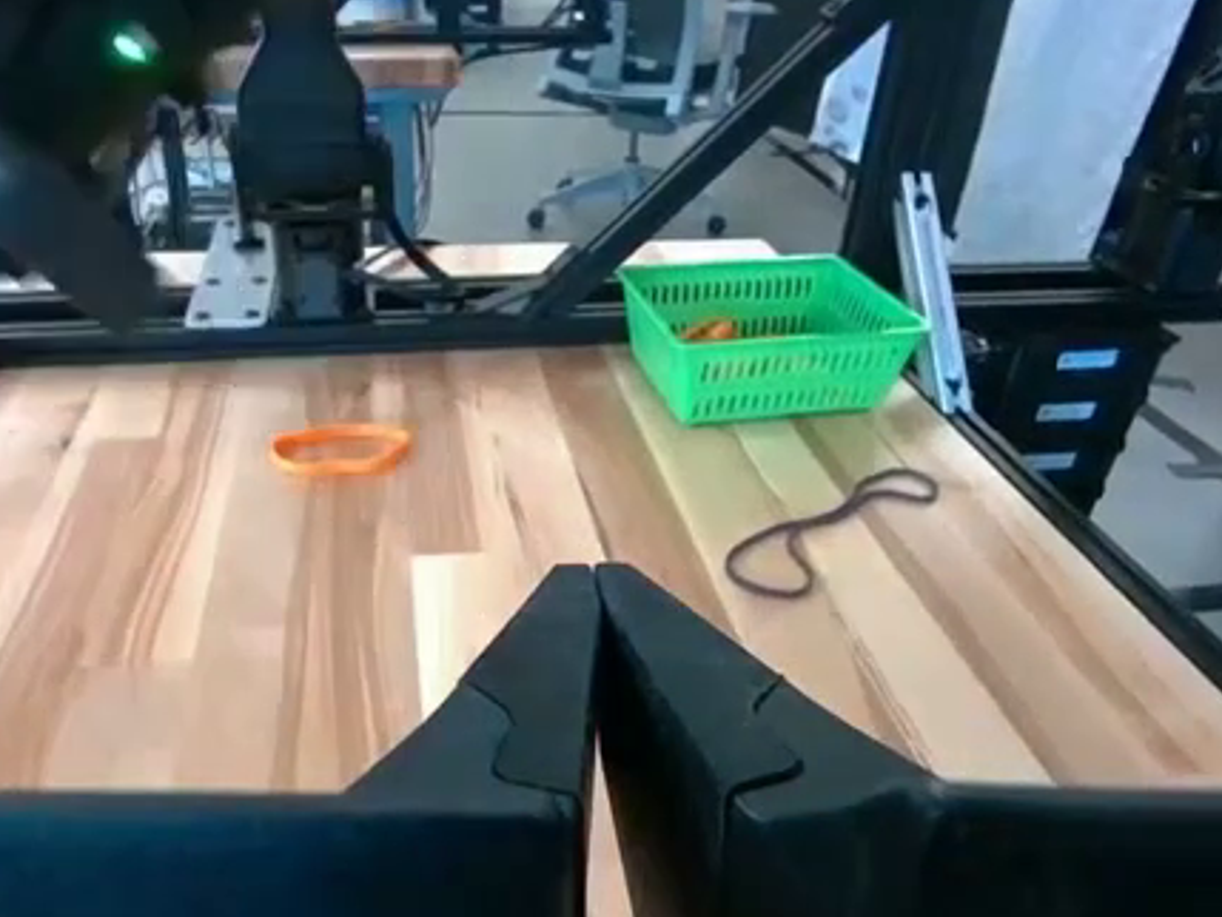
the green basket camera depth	50.2 centimetres
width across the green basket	16.1 centimetres
